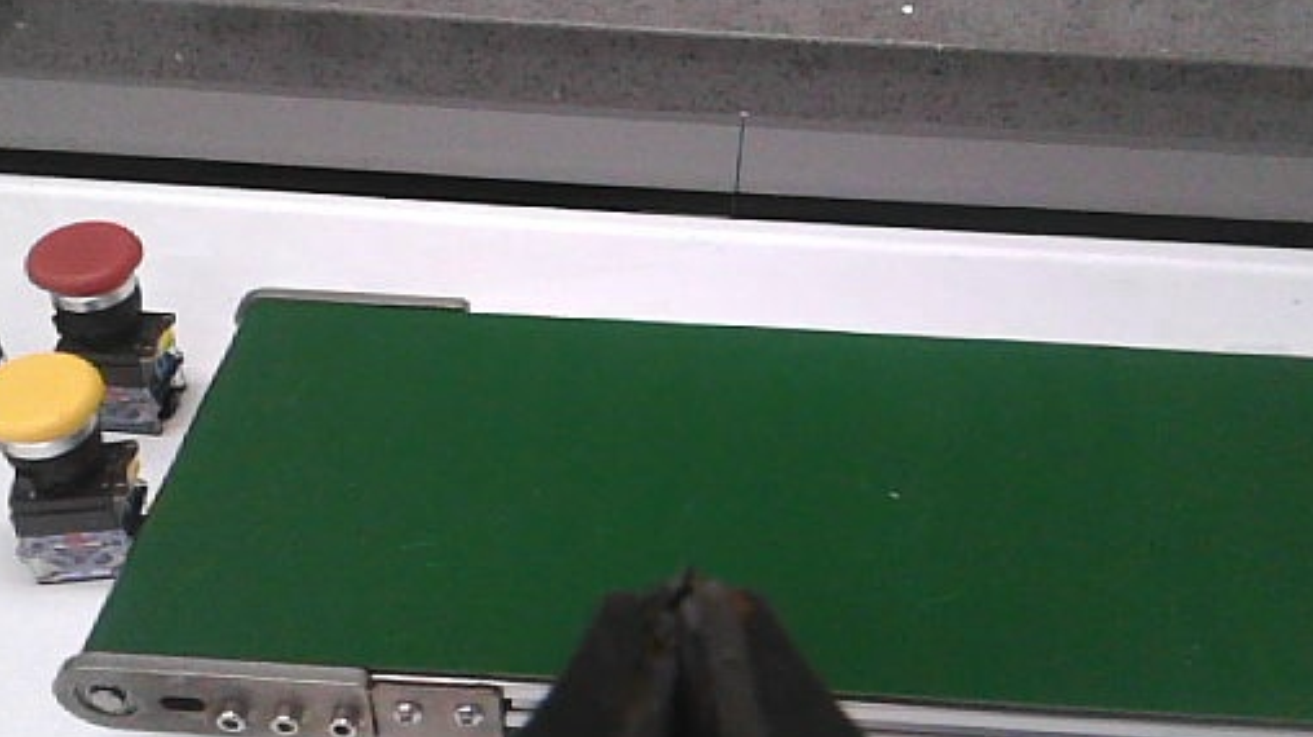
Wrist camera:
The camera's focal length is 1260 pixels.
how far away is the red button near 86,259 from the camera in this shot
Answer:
About 44.1cm
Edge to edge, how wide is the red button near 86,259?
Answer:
About 3.7cm
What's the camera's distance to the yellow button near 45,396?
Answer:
About 38.9cm
